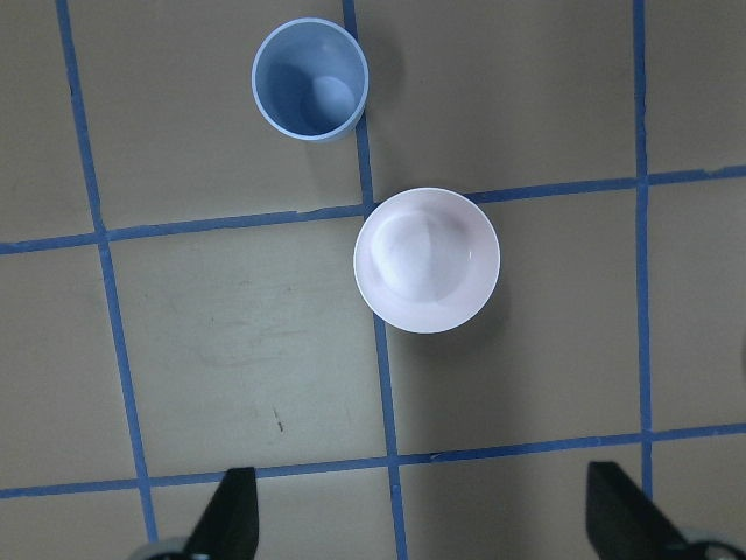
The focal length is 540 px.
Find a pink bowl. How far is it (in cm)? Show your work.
Position in the image: (426, 259)
Opposite edges: (353, 261), (500, 261)
Apparent span = 500 - 353 = 147 px
True span ≈ 12.3 cm
Depth = focal length * true span / apparent span = 540 * 12.3 / 147 = 45.2 cm
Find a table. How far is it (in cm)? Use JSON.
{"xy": [234, 340], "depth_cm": 49.8}
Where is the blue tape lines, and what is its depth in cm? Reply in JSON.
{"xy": [110, 293], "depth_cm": 49.2}
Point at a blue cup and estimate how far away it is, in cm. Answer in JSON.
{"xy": [309, 78], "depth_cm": 45.9}
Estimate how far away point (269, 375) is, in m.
0.503
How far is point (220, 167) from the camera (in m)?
0.475
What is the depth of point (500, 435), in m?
0.511
